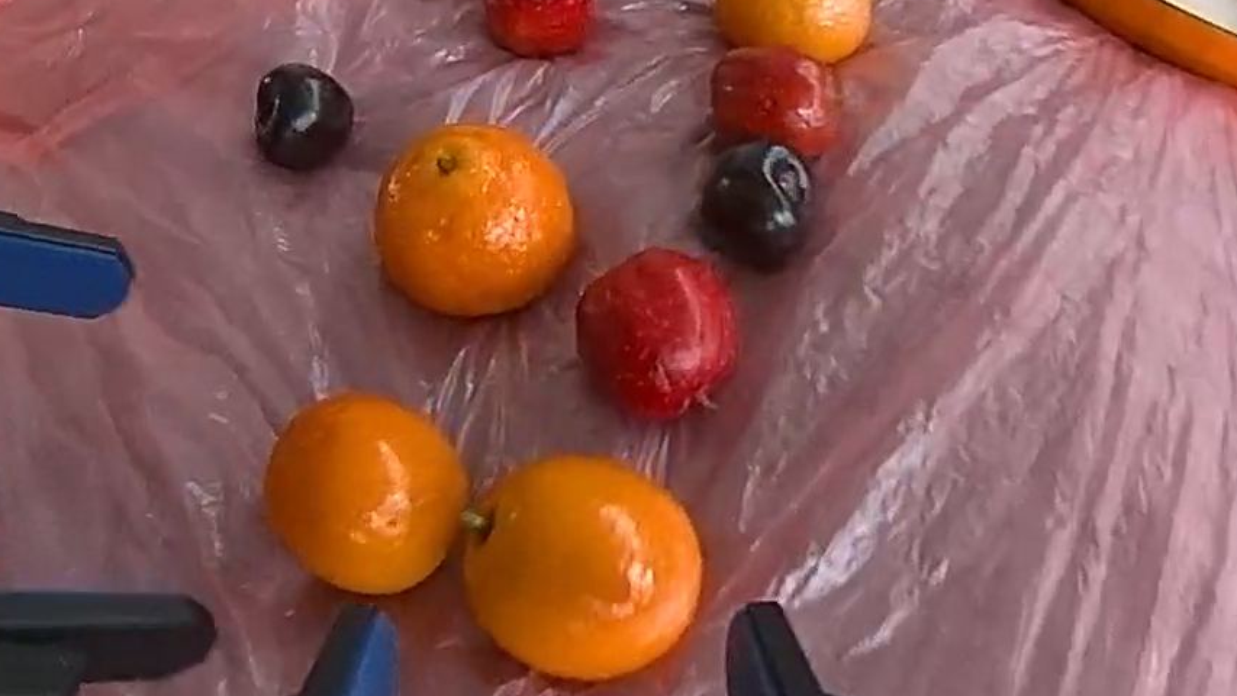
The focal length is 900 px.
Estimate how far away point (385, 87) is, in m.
0.239
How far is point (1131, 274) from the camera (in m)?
0.180
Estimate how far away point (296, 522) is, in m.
0.159
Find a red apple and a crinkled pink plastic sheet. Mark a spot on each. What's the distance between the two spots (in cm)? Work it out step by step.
Red apple: pixel (654, 319), depth ≈ 17.1 cm
Crinkled pink plastic sheet: pixel (1146, 405), depth ≈ 16.1 cm
Offset across the image ≈ 10.8 cm
Depth offset = 17.1 − 16.1 = 1.0 cm
Straight-line distance = √(offset across the image² + depth offset²) = √(10.8² + 1.0²) = 10.8 cm
